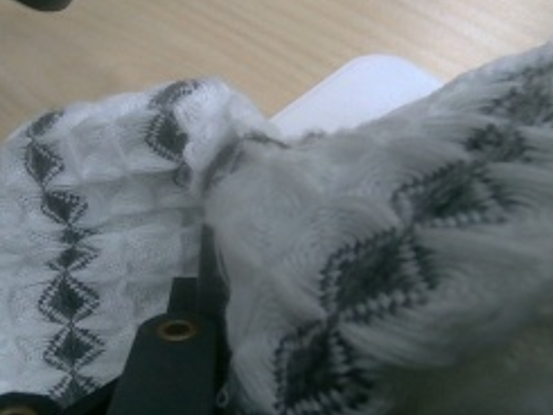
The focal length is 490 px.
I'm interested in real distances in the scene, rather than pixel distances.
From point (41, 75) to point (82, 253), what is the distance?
10.5cm

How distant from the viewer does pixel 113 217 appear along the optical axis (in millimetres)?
92

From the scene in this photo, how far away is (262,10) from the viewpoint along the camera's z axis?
7.82 inches

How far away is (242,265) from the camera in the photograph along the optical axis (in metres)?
0.07

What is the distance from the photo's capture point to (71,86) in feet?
0.55

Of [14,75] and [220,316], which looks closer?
[220,316]

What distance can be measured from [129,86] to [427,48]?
4.55 inches

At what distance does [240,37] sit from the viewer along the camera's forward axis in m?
0.19

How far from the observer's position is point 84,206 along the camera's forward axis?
0.09 metres

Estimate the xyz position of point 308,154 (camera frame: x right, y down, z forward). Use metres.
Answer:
(0.005, -0.008, 0.076)

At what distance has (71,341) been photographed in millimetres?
86

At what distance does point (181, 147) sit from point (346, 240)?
40 millimetres

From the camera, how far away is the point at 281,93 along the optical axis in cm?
17.7

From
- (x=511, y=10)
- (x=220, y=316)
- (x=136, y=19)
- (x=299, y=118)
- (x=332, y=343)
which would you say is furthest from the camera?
(x=511, y=10)

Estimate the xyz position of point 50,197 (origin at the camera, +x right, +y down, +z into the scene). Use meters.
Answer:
(-0.046, -0.002, 0.095)

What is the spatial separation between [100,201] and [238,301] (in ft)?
0.12

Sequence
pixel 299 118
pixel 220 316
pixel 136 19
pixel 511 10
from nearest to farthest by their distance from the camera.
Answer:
1. pixel 220 316
2. pixel 299 118
3. pixel 136 19
4. pixel 511 10

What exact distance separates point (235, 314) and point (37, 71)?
0.14 metres

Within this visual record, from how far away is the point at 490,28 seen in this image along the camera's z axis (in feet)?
0.69

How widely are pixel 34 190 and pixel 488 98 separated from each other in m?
0.08

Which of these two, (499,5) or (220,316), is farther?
(499,5)

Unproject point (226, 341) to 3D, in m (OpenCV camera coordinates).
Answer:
(-0.008, 0.020, 0.074)

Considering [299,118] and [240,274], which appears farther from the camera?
[299,118]
